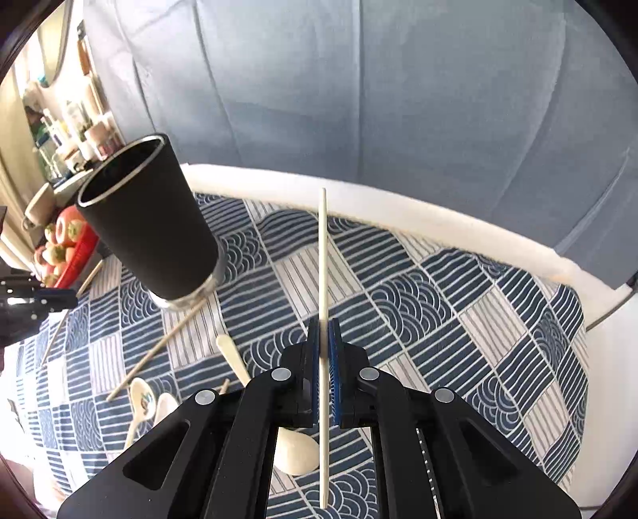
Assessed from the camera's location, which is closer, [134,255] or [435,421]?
[435,421]

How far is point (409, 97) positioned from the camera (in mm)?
201

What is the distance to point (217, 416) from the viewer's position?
61mm

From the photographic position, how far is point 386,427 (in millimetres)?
53

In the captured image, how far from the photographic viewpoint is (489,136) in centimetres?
19.3

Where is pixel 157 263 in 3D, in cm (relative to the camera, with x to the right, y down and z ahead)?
(-15.0, -0.2, 19.3)

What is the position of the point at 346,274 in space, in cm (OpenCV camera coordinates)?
(3.1, 1.0, 26.6)

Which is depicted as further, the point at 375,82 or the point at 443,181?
the point at 443,181

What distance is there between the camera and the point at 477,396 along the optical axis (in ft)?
0.58

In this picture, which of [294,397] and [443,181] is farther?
[443,181]

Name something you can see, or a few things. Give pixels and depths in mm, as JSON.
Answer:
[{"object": "black cup", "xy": [147, 224], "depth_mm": 164}, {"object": "beige spoon", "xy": [297, 451], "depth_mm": 157}, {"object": "grey-blue sofa", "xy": [399, 100], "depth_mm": 210}]

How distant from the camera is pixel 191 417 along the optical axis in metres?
0.05

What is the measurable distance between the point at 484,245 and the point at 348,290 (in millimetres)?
206

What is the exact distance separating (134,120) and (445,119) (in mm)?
577

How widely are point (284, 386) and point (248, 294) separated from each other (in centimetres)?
19.4

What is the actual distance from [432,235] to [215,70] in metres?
0.37

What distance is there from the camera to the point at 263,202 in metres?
0.34

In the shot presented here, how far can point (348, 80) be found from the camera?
21.0cm
